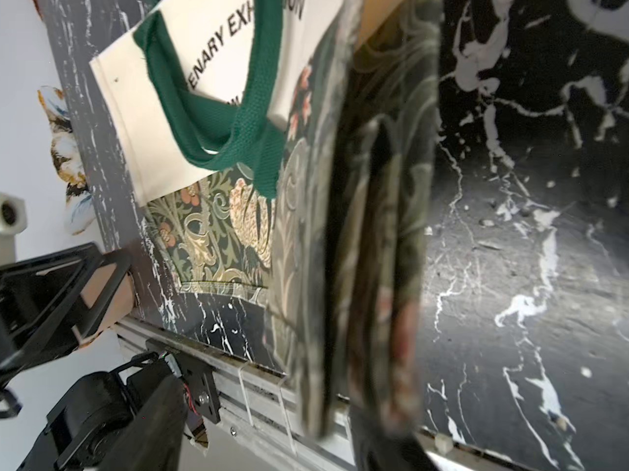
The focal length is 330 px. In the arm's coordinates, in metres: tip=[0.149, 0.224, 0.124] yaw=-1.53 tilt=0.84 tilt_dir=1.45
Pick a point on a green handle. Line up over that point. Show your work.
Green handle: pixel (225, 134)
Spot straight below the gripper: (439, 254)
Offset right in the image ≈ -0.164 m
Offset up in the image ≈ 0.039 m
Image right, in the arm's axes = (cos(yaw), sin(yaw)) = (cos(-1.53), sin(-1.53)) = (0.041, -0.999)
Image up, in the arm's axes = (-sin(yaw), cos(yaw)) = (0.999, 0.041)
Move = offset right × image right + offset up × image up = -0.164 × (0.041, -0.999) + 0.039 × (0.999, 0.041) = (0.032, 0.165) m
Goal = tip + move = (0.149, 0.224) + (0.032, 0.165) = (0.181, 0.389) m
Distance to move = √(0.032² + 0.165²) = 0.168 m
Lined up already (within 0.02 m)? 0.168 ≥ 0.02, so no
